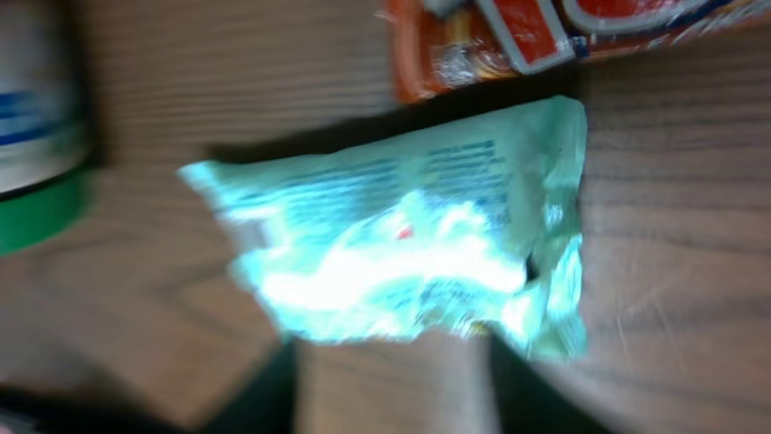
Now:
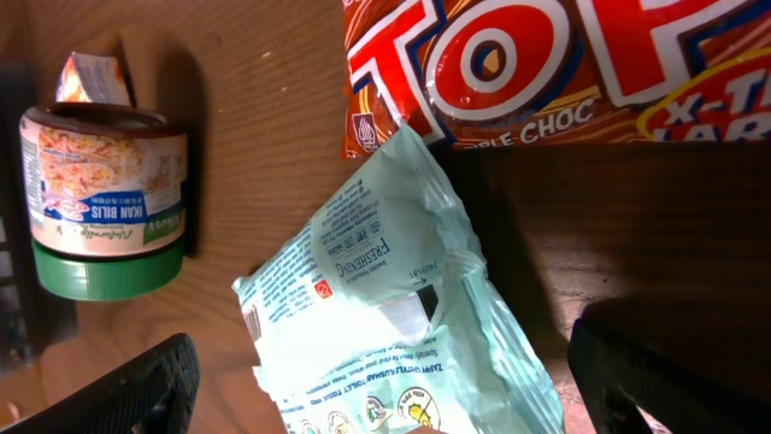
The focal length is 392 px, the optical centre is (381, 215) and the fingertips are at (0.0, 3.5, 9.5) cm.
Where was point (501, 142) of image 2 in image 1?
[646, 47]
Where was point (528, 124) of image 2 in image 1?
[699, 21]
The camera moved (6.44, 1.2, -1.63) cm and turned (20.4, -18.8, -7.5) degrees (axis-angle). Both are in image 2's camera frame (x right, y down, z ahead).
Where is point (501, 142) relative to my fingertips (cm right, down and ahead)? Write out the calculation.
In image 1: (646, 47)
Lens distortion: small
With the camera's turn undone = (646, 47) rotated by (-20.4, 18.8, 7.5) degrees = (877, 220)
Shift in x = 877 - 501 = 376 px
Pixels from centre = 877 - 381 = 496 px
Depth = (focal length × move right - pixels from centre × move ahead) / shift = (392 × 6.44 - 496 × (-1.63)) / 376 = (2524.48 - (-808.48)) / 376 = 3332.96 / 376 = 8.9 cm
Right of the camera = (x - centre x) × depth / focal length = (501 - 381) × 8.9 / 392 = 2.7 cm
Down from the camera = (y - centre y) × depth / focal length = (142 - 215) × 8.9 / 392 = -1.7 cm
From the fingertips = (right, down, depth) - fingertips = (2.7, -1.7, 8.9) - (0.0, 3.5, 9.5) = (2.7, -5.2, -0.6) cm
Between the fingers? no
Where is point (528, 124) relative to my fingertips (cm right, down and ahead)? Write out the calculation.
In image 1: (699, 21)
Lens distortion: small
With the camera's turn undone = (699, 21) rotated by (-20.4, 18.8, 7.5) degrees = (963, 193)
Shift in x = 963 - 528 = 435 px
Pixels from centre = 963 - 381 = 582 px
Depth = (focal length × move right - pixels from centre × move ahead) / shift = (392 × 6.44 - 582 × (-1.63)) / 435 = (2524.48 - (-948.66)) / 435 = 3473.14 / 435 = 8.0 cm
Right of the camera = (x - centre x) × depth / focal length = (528 - 381) × 8.0 / 392 = 3.0 cm
Down from the camera = (y - centre y) × depth / focal length = (124 - 215) × 8.0 / 392 = -1.9 cm
From the fingertips = (right, down, depth) - fingertips = (3.0, -1.9, 8.0) - (0.0, 3.5, 9.5) = (3.0, -5.4, -1.5) cm
Between the fingers? no
